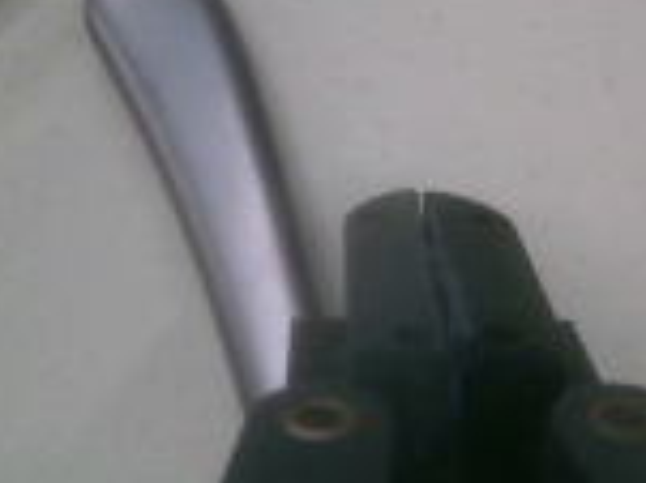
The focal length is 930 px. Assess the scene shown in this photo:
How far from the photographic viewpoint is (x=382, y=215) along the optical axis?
0.095 metres

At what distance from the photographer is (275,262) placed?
0.347 ft

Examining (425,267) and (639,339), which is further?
(639,339)

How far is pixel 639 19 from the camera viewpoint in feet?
0.421

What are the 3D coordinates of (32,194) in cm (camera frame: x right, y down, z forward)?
(-3.9, -0.6, 12.4)

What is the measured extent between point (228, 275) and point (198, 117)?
0.91 inches

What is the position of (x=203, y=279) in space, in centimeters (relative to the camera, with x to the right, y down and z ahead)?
(-1.5, 0.5, 11.7)

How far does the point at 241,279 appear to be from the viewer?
0.109 meters

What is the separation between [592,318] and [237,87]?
55 millimetres

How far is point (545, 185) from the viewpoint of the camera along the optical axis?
12.1cm

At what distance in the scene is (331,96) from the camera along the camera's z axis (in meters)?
0.127

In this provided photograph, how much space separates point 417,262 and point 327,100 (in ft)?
0.146

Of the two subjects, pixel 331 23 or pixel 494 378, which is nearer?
pixel 494 378

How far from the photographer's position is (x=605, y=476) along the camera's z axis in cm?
6.5

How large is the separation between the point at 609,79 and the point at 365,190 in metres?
0.037

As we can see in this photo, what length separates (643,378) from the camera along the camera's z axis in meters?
0.112
